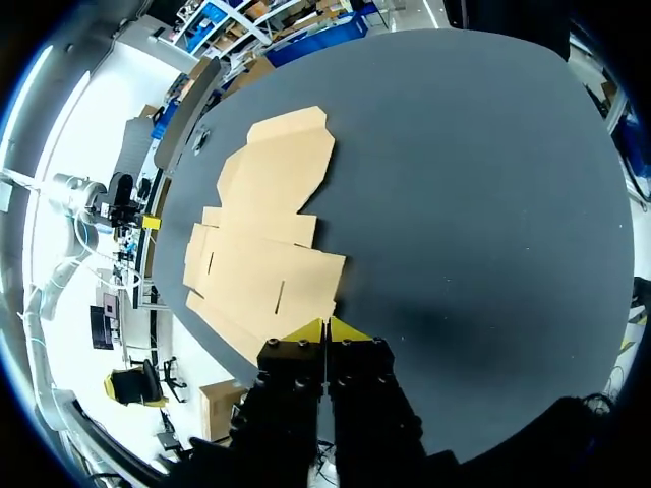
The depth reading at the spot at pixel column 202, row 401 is 84.0 centimetres.
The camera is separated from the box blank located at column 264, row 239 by 29.2 centimetres.
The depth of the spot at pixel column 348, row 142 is 25.3 centimetres.
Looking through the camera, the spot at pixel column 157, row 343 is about 244.3 centimetres away.
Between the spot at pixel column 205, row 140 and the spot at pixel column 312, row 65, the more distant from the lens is the spot at pixel column 205, row 140.
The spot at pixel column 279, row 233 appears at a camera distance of 28.0 centimetres.
